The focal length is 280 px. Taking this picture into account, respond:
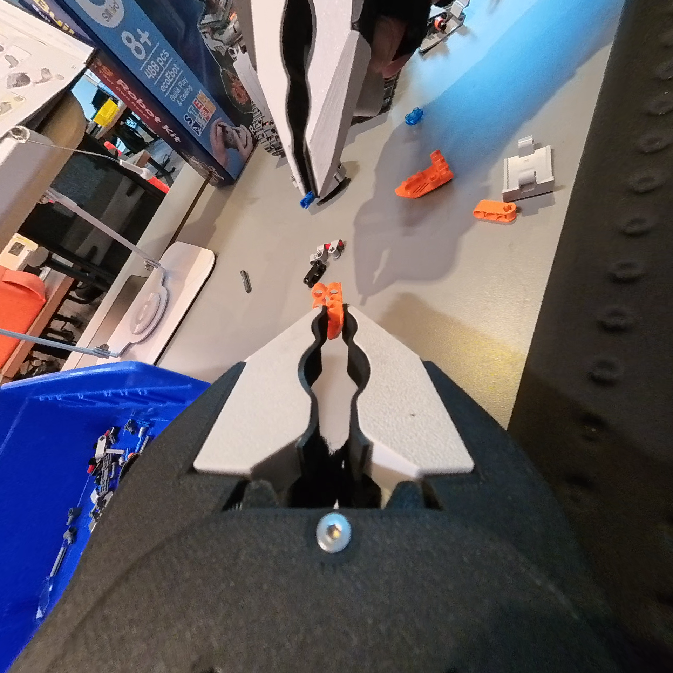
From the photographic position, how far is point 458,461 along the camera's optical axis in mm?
65

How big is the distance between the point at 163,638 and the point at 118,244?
1604 mm

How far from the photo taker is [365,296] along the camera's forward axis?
0.672 feet

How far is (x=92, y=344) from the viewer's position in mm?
475

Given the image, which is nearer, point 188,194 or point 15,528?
point 15,528

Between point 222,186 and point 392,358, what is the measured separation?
1.496 ft

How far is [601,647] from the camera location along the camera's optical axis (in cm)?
3.9

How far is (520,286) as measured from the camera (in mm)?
151

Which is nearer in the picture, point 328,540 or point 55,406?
point 328,540

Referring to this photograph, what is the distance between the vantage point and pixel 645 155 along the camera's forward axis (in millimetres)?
125

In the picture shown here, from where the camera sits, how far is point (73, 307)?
2945mm

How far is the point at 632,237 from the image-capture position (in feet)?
0.38

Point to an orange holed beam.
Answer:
(329, 309)

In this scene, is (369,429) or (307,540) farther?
(369,429)

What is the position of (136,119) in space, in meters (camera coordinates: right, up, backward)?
(-3.010, 3.263, -4.242)

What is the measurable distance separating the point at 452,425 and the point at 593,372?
7.7 cm

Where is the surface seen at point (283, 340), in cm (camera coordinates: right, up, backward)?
(-2.0, -0.2, -10.5)

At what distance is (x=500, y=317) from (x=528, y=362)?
3.1 centimetres
